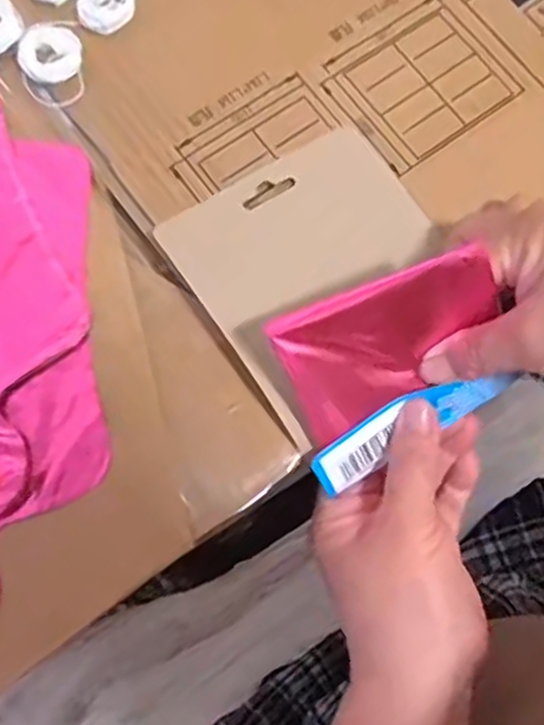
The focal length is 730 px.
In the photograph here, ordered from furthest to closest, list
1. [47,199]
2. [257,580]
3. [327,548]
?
1. [257,580]
2. [47,199]
3. [327,548]

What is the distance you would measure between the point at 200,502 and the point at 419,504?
9.2 cm

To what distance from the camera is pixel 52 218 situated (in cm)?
34.9

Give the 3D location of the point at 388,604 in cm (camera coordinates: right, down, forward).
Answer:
(4.7, 9.6, 28.9)

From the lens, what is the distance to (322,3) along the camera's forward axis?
0.380 metres

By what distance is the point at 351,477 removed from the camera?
0.319m

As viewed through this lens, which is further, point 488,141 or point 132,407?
point 488,141

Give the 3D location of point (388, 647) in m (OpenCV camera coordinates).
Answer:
(0.045, 0.110, 0.282)

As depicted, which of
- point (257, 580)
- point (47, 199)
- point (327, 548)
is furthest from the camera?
point (257, 580)

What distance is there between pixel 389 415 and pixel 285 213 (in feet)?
0.352

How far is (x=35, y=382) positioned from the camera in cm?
32.8

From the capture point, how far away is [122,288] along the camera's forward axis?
341mm

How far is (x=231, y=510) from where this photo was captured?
1.037ft

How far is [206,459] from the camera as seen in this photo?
32.1cm

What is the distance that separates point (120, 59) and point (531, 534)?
15.87 inches

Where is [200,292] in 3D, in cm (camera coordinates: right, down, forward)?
(-3.2, -3.1, 33.0)

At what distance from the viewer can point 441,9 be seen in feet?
1.245

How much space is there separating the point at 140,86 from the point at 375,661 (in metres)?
0.287

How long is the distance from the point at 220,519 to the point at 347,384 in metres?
0.079

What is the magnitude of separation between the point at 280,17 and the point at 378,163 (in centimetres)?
9.6

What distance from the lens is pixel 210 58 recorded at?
1.222 feet

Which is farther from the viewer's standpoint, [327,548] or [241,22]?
[241,22]

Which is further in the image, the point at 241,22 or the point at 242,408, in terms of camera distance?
the point at 241,22
